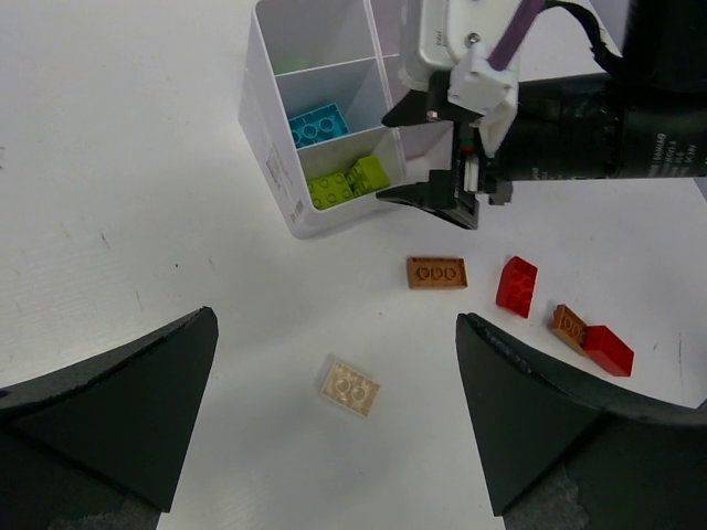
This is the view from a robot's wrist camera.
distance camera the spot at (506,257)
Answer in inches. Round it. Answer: 19 inches
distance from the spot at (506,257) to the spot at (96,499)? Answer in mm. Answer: 474 millimeters
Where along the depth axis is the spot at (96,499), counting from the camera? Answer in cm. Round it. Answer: 8 centimeters
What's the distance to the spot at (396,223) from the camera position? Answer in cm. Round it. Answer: 45 centimeters
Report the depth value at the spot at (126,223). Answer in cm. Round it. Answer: 36 centimeters
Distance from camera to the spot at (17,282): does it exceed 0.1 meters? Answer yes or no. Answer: yes
